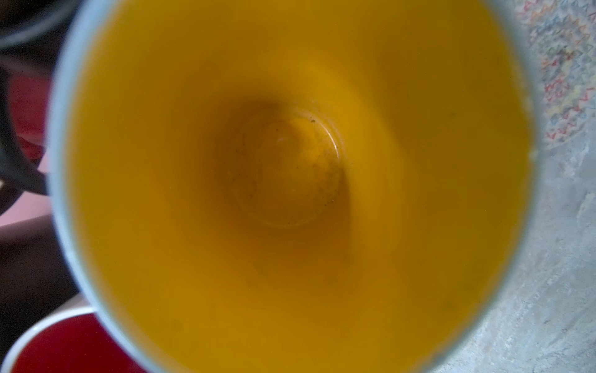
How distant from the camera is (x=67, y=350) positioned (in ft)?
0.324

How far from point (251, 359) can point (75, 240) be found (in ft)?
0.163

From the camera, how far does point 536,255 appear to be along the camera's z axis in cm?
17.8

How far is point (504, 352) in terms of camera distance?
19.5 centimetres

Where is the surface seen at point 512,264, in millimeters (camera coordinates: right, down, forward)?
(51, 13, 47)

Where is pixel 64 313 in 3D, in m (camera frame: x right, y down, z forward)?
(-0.080, 0.038, 0.076)

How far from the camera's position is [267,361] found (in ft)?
0.187

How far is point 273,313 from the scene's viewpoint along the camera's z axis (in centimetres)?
7.2

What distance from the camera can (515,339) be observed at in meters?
0.193

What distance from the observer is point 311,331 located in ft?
0.219

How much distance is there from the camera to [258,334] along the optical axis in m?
0.064

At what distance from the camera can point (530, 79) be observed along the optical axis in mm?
45

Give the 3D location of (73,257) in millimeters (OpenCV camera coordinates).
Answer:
(-45, 11, 45)
